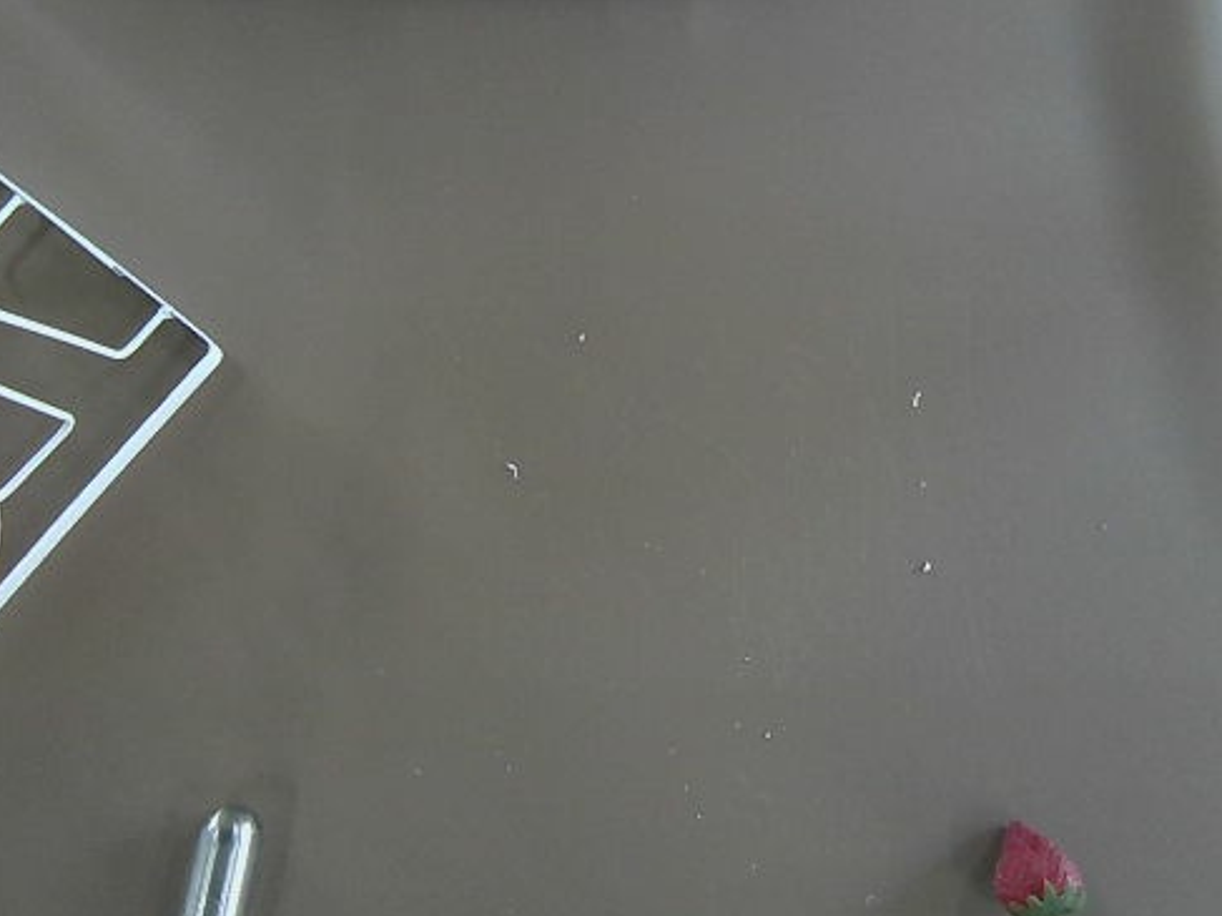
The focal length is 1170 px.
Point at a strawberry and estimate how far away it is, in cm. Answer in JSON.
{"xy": [1040, 884], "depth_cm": 44.3}
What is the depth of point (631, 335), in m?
0.498
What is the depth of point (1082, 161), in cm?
53.4
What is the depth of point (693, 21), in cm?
53.1
